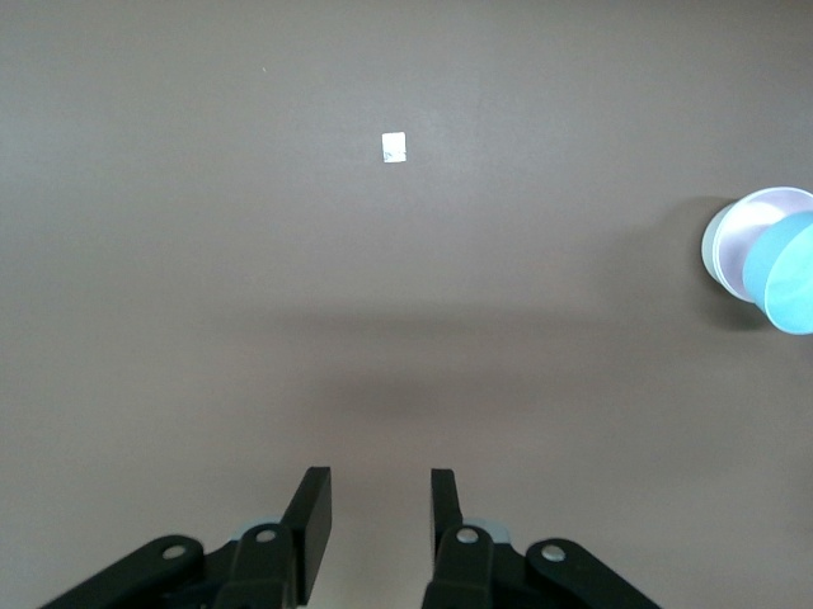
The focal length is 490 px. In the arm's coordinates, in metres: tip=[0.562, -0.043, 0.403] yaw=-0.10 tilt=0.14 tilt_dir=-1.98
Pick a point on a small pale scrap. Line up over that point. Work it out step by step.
Small pale scrap: at (394, 142)
Going straight down, the gripper lands at: (416, 285)
Gap right in the picture ≈ -0.023 m
Gap up in the picture ≈ 0.158 m
Picture right, in the arm's axes = (cos(yaw), sin(yaw)) = (cos(-0.10), sin(-0.10)) = (0.995, -0.100)
Picture up, in the arm's axes = (-sin(yaw), cos(yaw)) = (0.100, 0.995)
Move = gap right * picture right + gap up * picture up = -0.023 * (0.995, -0.100) + 0.158 * (0.100, 0.995) = (-0.007, 0.160) m
Target = tip + move = (0.562, -0.043) + (-0.007, 0.160) = (0.555, 0.117) m
Length of the move = sqrt((-0.007)^2 + 0.160^2) = 0.160 m
Lined up before moving (within 0.02 m)? 0.160 >= 0.02, so no
